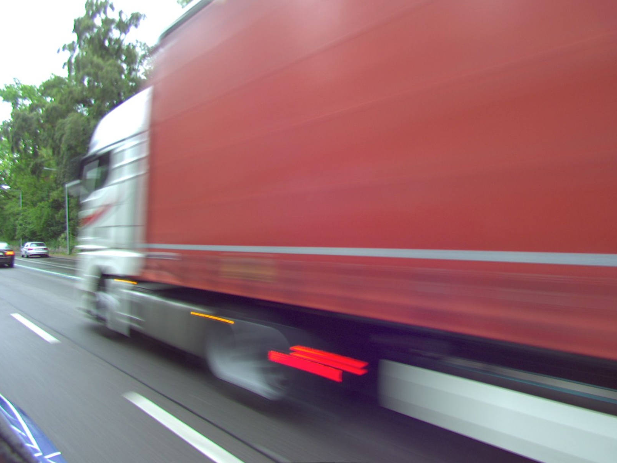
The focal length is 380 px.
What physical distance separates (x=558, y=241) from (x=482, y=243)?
331 mm

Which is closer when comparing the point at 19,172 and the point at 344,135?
the point at 344,135

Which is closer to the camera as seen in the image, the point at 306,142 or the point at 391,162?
the point at 391,162

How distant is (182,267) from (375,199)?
317 centimetres

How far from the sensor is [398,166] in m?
2.40

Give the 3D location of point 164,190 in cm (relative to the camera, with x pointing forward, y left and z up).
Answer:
(468, 171, 48)

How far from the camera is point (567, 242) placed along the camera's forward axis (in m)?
1.67

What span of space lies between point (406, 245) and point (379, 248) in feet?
0.58

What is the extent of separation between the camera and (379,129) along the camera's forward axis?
2.49m

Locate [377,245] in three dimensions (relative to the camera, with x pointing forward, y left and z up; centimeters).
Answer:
(231, -42, -8)

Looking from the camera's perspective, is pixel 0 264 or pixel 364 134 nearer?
pixel 364 134

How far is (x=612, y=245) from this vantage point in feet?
5.07

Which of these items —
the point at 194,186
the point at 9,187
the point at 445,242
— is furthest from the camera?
the point at 9,187

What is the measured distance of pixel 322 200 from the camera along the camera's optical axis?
9.41ft

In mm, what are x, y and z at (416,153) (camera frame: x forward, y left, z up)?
(2308, -656, 462)

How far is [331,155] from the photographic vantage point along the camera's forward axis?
2.79 m

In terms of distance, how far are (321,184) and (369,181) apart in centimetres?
44

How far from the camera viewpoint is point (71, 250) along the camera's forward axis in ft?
130

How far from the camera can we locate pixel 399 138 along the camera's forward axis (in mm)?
2376

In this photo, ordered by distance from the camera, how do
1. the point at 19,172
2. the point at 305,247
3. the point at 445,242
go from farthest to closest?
the point at 19,172
the point at 305,247
the point at 445,242

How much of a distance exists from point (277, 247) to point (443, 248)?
1406 millimetres

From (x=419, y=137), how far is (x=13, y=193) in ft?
263

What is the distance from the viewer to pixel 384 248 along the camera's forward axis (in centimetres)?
229
